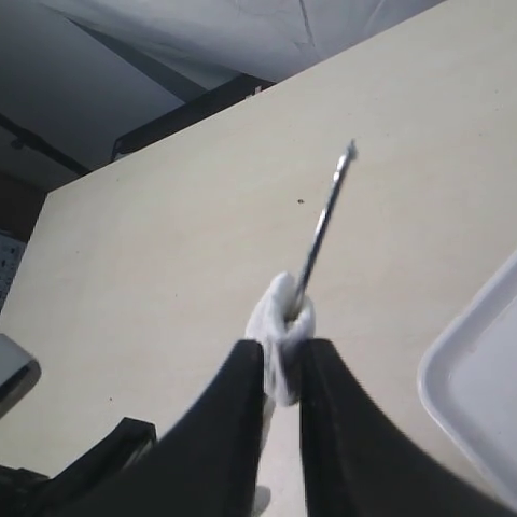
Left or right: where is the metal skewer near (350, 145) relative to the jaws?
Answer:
Right
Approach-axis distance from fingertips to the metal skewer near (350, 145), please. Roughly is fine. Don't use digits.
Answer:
Thirty-nine centimetres
